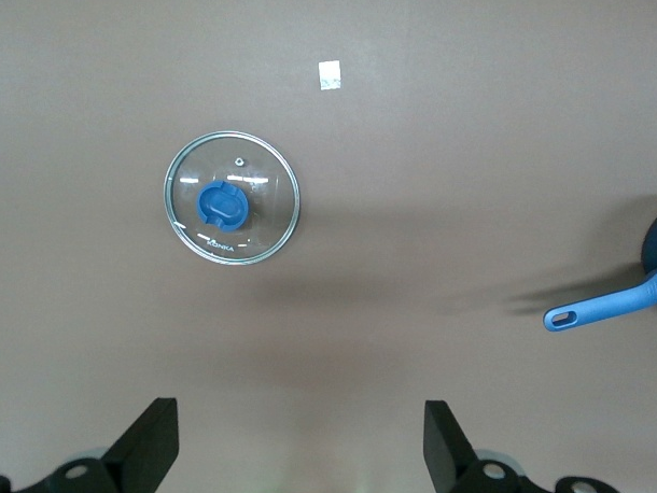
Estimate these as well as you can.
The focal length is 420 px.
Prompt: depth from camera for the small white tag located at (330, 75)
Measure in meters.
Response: 0.50 m

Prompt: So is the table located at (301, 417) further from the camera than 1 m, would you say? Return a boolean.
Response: false

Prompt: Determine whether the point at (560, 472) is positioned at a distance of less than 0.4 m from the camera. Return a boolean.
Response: false

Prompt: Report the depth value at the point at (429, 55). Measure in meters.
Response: 0.49 m

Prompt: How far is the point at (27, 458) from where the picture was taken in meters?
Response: 0.65 m

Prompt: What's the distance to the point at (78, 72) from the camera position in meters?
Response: 0.50 m

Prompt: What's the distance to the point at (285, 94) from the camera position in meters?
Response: 0.50 m

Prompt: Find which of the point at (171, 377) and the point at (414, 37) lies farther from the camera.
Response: the point at (171, 377)

